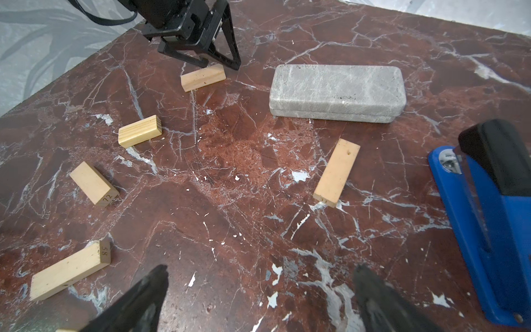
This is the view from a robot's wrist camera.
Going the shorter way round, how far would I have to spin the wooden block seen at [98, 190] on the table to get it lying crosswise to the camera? 34°.
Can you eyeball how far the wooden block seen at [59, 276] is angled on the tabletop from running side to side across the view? 27°.
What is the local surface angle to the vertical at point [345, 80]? 88°.
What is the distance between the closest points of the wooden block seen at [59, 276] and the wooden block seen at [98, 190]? 4.6 cm.
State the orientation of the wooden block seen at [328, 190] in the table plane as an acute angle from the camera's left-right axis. 59°.
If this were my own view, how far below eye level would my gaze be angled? 61°.
